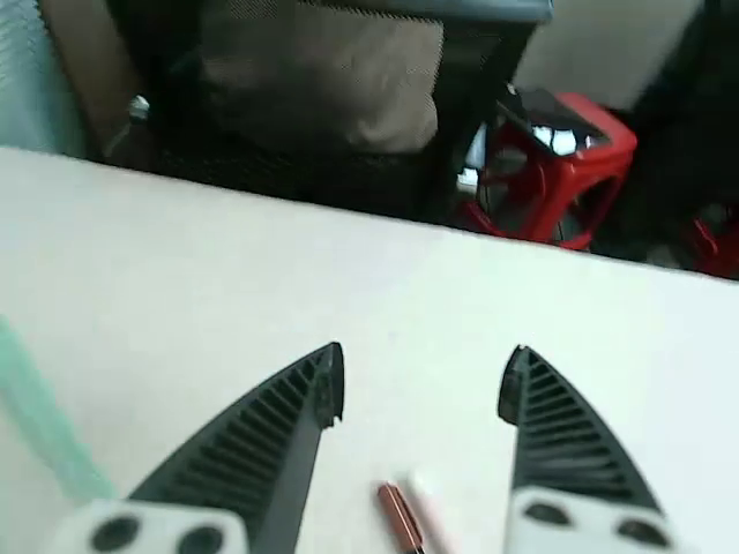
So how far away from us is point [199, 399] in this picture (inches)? Estimated at 13.7 inches.
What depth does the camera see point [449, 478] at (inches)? The depth is 13.3 inches.
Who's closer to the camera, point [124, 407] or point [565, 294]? Point [124, 407], I think.
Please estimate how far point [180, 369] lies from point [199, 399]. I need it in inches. Roughly 1.1 inches.
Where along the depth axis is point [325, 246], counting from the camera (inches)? Roughly 17.6 inches from the viewpoint.
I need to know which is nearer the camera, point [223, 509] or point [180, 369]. The closer one is point [223, 509].
